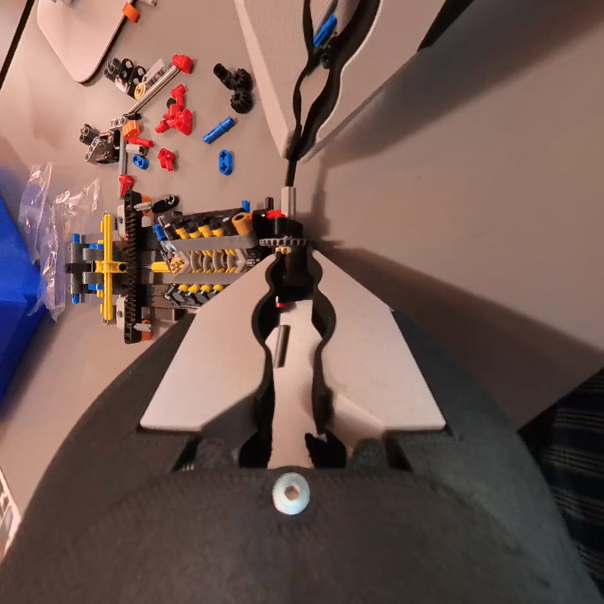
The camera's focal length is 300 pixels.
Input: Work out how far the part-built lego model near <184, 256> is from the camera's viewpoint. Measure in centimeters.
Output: 16.5 cm from the camera.
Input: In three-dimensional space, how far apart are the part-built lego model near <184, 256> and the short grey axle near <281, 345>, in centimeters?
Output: Looks like 7.3 cm.
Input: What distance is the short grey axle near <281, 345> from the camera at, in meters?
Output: I'd say 0.162 m.
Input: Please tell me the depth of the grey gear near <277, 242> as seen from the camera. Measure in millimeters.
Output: About 136 mm.
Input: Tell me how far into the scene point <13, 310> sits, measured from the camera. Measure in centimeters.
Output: Roughly 23.7 cm from the viewpoint.
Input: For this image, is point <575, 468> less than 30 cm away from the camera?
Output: yes
